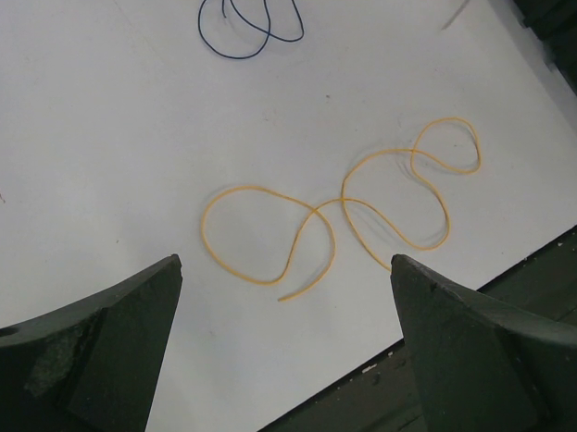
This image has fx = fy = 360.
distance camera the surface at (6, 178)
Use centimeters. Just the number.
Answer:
34.5
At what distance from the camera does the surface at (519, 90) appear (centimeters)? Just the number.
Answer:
39.9
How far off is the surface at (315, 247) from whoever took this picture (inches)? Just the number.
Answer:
13.9
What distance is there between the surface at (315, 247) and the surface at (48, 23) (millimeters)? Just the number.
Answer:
361
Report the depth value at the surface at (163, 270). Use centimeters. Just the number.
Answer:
12.8
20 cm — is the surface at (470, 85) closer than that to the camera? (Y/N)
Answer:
N
